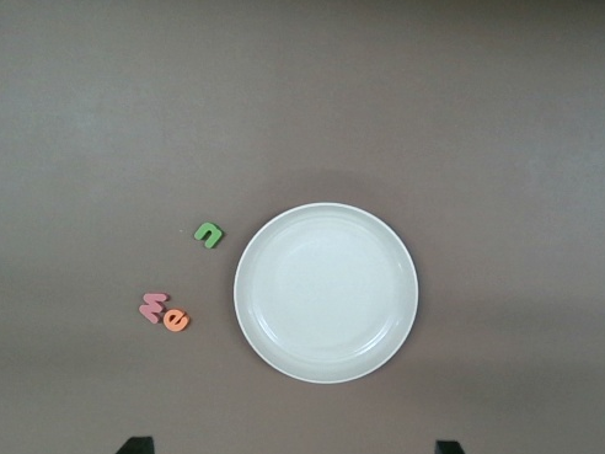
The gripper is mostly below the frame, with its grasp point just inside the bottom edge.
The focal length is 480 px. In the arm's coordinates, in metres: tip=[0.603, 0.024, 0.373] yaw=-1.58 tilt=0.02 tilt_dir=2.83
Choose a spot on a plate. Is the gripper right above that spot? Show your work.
Plate: pixel (325, 282)
Where the gripper would land: (318, 287)
Gap right in the picture ≈ 0.007 m
Gap up in the picture ≈ 0.006 m
Picture right, in the arm's axes = (cos(yaw), sin(yaw)) = (cos(-1.58), sin(-1.58)) = (-0.009, -1.000)
Picture up, in the arm's axes = (-sin(yaw), cos(yaw)) = (1.000, -0.009)
Move = gap right × picture right + gap up × picture up = 0.007 × (-0.009, -1.000) + 0.006 × (1.000, -0.009) = (0.006, -0.007) m
Target = tip + move = (0.603, 0.024) + (0.006, -0.007) = (0.609, 0.017) m
Distance to move = √(0.006² + (-0.007)²) = 0.009 m
Lined up (within 0.02 m)? 0.009 < 0.02, so yes
